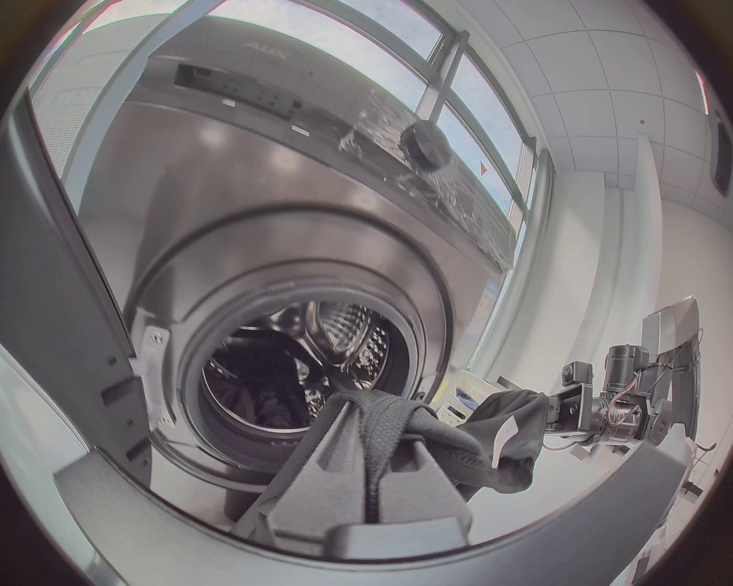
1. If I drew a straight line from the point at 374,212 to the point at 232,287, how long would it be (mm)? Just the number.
147
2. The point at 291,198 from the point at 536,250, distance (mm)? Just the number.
2440
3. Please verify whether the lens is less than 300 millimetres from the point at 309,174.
Yes.
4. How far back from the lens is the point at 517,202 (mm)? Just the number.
1703
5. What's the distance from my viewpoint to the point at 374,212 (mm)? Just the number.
183
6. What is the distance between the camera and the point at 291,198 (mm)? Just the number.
147
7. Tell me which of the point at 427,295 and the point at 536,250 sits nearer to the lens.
point at 427,295
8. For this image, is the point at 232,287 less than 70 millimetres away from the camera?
No.
